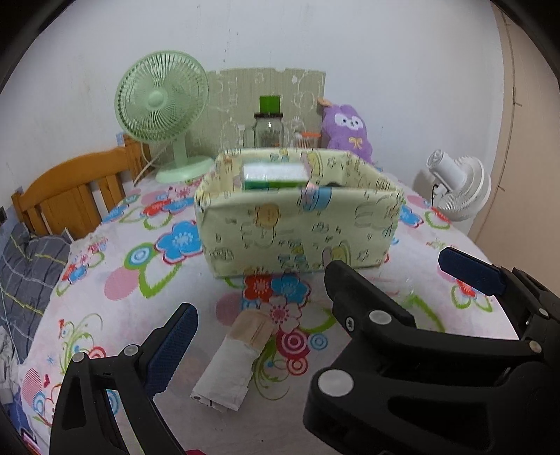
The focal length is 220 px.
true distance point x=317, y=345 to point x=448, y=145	1.01 meters
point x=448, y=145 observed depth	0.67 meters
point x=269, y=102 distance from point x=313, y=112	0.20 meters
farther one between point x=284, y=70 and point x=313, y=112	point x=313, y=112
